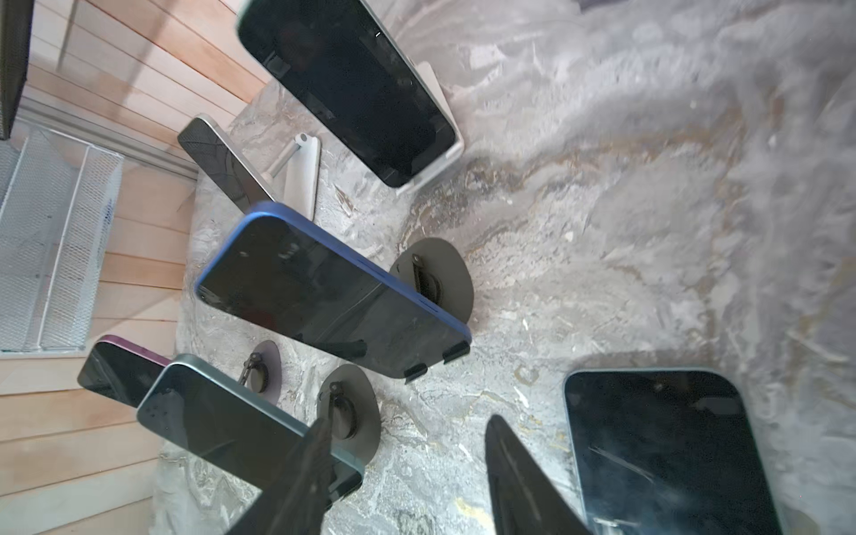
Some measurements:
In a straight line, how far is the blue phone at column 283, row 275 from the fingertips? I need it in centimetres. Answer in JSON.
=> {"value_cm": 8.2}
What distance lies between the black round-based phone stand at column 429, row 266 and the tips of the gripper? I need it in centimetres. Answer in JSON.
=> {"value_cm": 16.1}
